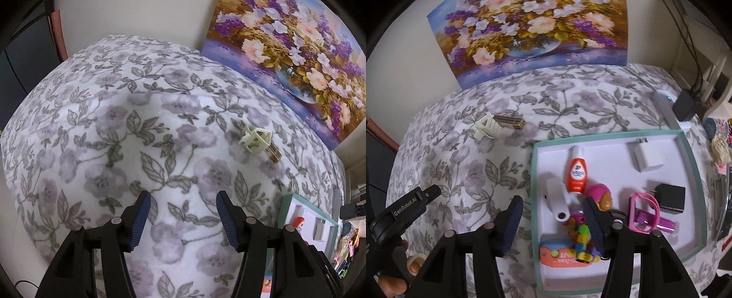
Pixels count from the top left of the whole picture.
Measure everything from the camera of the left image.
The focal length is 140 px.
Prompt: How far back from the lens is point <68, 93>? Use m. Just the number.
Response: 0.244

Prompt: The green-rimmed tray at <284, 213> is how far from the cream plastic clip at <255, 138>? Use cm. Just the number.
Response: 13.9

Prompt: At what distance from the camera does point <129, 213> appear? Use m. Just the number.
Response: 0.082

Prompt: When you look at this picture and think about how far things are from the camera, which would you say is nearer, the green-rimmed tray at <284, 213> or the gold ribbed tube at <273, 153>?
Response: green-rimmed tray

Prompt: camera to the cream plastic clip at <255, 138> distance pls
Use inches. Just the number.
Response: 8.3

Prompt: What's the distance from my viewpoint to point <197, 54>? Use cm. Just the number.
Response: 36.0

